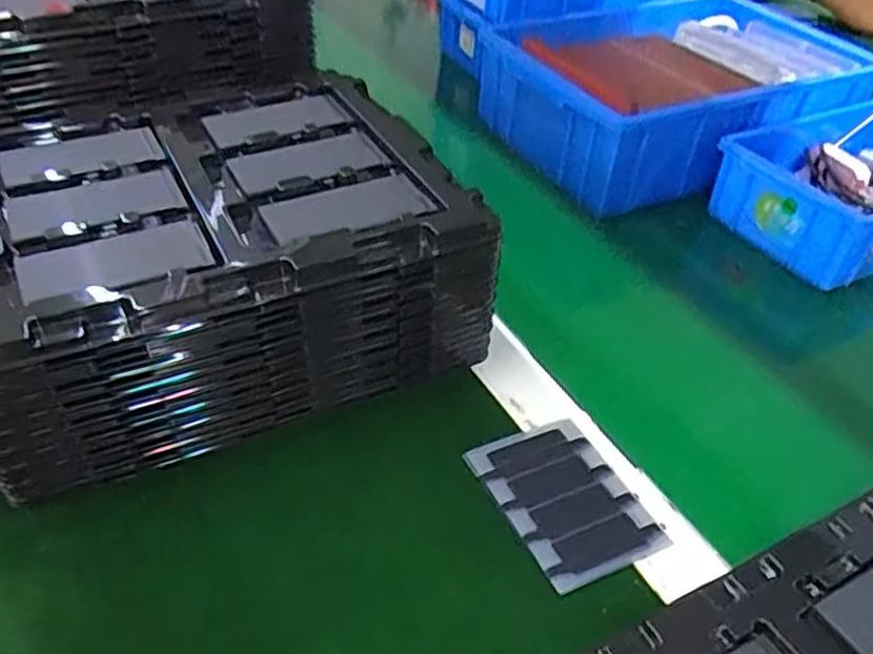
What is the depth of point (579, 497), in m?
0.375
